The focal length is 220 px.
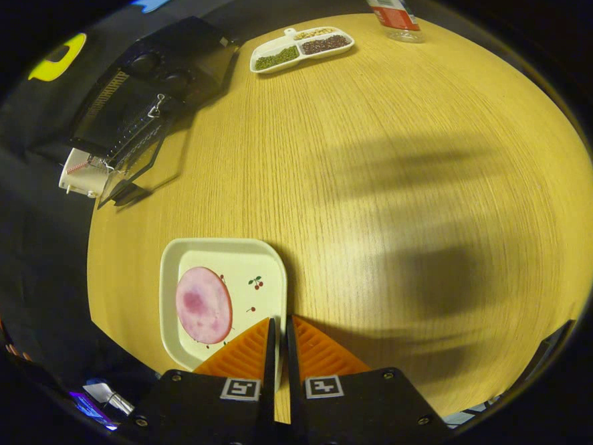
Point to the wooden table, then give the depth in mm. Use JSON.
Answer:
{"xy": [385, 154], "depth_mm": 137}

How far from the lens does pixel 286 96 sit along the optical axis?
0.632 ft

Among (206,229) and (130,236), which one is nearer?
(206,229)

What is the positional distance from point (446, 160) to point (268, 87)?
21.3 cm

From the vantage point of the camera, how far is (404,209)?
12.4cm

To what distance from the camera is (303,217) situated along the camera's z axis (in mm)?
152

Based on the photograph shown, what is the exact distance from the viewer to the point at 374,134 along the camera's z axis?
144 millimetres

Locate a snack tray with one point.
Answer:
(301, 48)

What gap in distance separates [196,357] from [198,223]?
157mm

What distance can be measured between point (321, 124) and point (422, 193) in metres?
0.104

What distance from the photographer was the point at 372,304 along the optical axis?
0.118 meters

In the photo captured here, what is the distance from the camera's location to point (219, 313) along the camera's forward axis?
15.2cm

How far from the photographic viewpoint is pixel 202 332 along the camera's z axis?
0.506ft

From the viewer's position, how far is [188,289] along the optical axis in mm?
170

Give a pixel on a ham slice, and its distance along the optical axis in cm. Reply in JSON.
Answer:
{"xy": [203, 305], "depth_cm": 16.0}

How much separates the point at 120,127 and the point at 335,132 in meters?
0.407

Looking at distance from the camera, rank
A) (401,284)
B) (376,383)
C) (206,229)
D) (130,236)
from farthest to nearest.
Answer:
1. (130,236)
2. (206,229)
3. (401,284)
4. (376,383)

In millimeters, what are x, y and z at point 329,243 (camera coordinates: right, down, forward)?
(22, 16, 139)

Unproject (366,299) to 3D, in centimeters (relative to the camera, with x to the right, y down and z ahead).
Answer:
(4.5, 5.4, 12.1)

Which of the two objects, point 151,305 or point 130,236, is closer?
point 151,305
